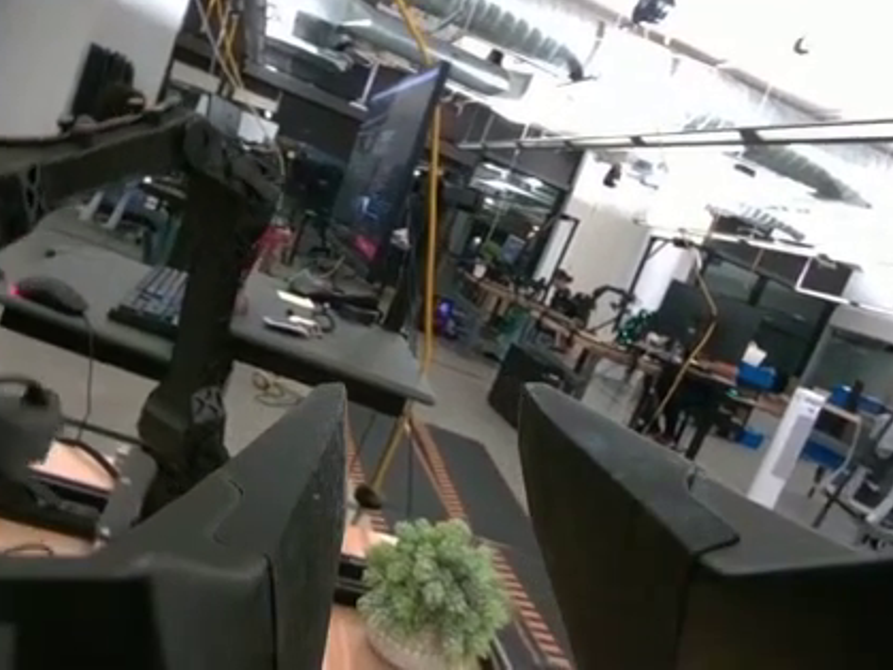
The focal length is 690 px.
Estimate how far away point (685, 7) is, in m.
4.042
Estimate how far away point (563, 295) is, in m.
5.403
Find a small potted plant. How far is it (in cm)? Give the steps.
Location: (431, 604)
Edges: (365, 595), (504, 595)
Apparent span = 504 - 365 = 139 px
Actual span ~ 13.2 cm
Depth = focal length * actual span / apparent span = 690 * 13.2 / 139 = 65.5 cm
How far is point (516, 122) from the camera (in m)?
5.461
